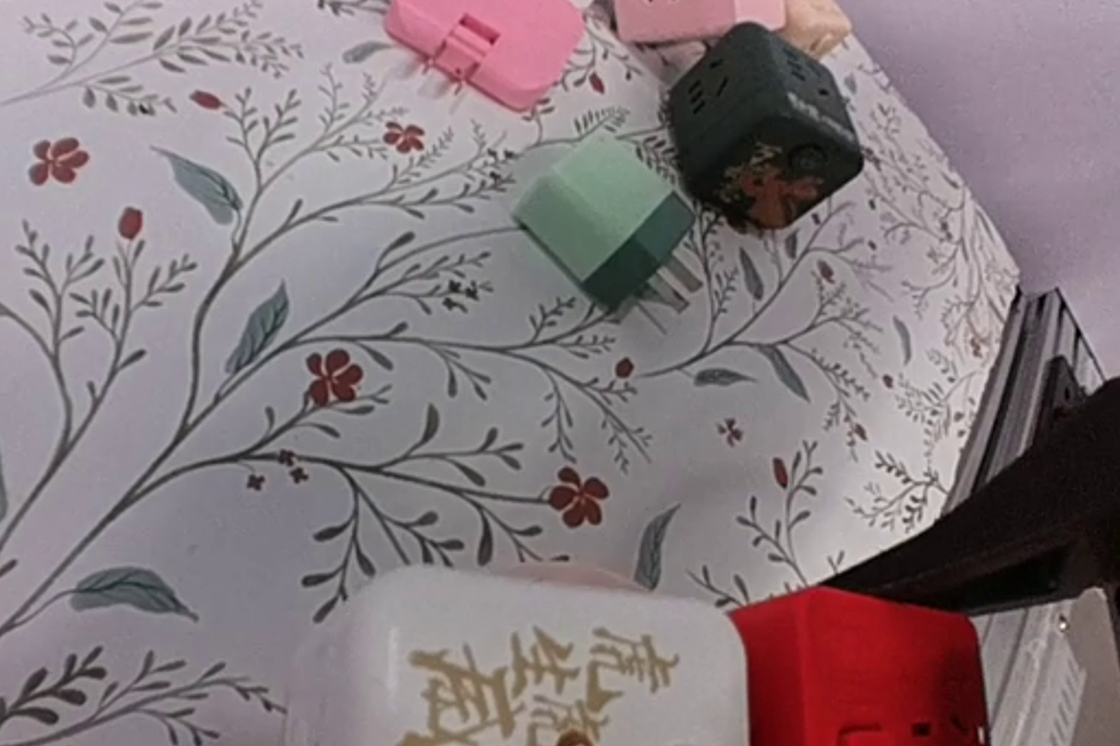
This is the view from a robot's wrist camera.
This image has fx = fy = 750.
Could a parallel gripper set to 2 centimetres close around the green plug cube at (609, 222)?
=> no
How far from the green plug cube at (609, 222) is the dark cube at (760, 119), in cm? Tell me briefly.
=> Somewhere around 8.4 centimetres.
